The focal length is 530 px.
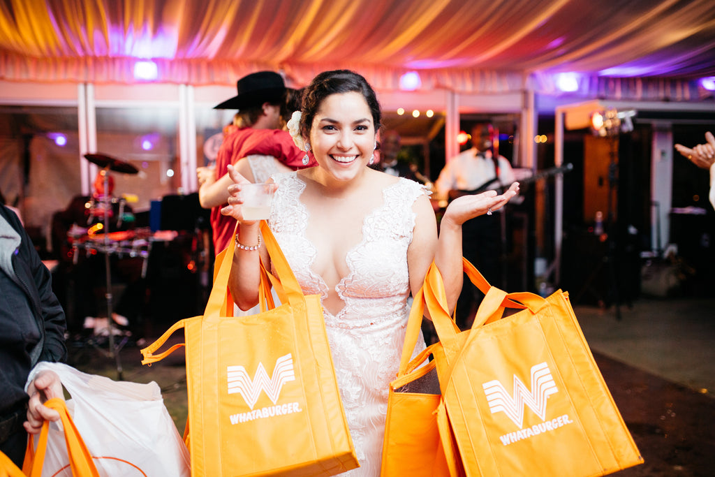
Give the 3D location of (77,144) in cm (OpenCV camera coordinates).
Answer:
(-342, -115, 646)

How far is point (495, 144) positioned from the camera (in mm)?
6352

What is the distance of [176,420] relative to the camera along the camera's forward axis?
321 cm

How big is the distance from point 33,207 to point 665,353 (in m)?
7.00

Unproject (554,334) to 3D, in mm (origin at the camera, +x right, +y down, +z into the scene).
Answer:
(464, 227, 1244)

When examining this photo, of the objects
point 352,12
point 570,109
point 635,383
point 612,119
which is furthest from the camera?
point 570,109

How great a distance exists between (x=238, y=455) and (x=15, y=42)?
19.0 ft

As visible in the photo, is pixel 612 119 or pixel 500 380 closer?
pixel 500 380

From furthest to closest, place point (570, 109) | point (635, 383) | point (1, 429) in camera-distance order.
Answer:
point (570, 109) > point (635, 383) > point (1, 429)

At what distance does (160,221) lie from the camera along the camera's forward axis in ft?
15.4

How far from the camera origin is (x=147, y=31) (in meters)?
5.12

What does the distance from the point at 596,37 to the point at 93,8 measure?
4874 millimetres

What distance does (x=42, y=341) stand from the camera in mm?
1272

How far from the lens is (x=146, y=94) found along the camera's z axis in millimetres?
6320

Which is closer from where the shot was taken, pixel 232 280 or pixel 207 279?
pixel 232 280

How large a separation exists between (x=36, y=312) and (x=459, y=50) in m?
5.47

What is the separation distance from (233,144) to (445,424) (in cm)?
188

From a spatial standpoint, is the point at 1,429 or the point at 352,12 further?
the point at 352,12

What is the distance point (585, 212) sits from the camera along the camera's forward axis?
7.83 meters

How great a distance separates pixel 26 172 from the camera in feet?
21.2

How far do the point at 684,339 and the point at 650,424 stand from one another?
2228mm

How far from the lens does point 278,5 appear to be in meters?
4.57

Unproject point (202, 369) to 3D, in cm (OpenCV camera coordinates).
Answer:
(-34, 29, 117)
